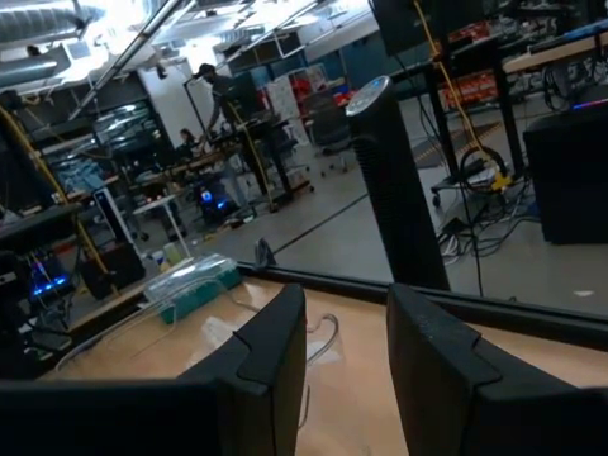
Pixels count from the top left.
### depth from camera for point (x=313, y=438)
32.4 centimeters.

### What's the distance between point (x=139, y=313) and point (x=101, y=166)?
480.2 centimeters.

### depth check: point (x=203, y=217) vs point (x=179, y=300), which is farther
Point (x=203, y=217).

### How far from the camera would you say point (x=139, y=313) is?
71.6 centimeters.

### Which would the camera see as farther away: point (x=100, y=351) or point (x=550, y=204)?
Point (x=550, y=204).

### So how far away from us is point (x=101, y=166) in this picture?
491.3 centimeters.

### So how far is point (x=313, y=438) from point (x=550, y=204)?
197.3 centimeters.

